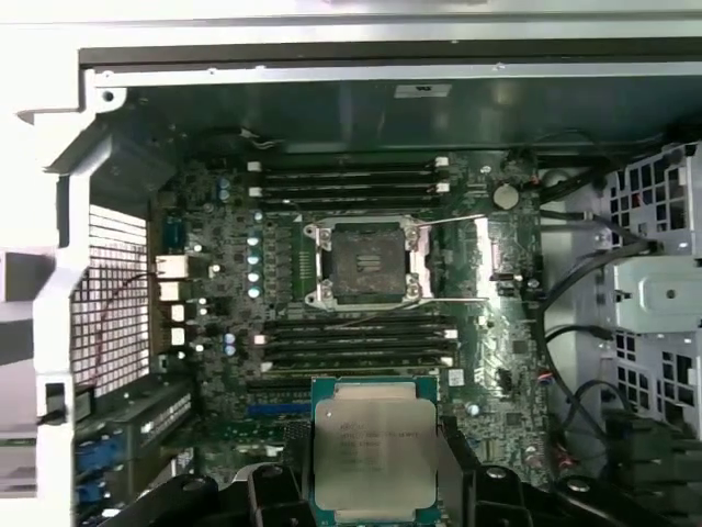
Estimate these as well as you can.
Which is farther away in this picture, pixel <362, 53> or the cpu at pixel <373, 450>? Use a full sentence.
Of the pair pixel <362, 53> and the cpu at pixel <373, 450>, the one farther out is pixel <362, 53>.
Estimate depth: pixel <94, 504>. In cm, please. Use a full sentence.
From where the picture was taken, pixel <94, 504> is about 23.3 cm away.
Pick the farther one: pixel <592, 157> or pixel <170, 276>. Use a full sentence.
Of the pair pixel <592, 157> and pixel <170, 276>, the one farther out is pixel <592, 157>.
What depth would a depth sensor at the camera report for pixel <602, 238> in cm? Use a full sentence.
From the lens, pixel <602, 238> is about 37.1 cm away.
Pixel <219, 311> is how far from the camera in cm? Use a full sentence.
The z-distance from the camera to pixel <219, 311> is 35.0 cm.
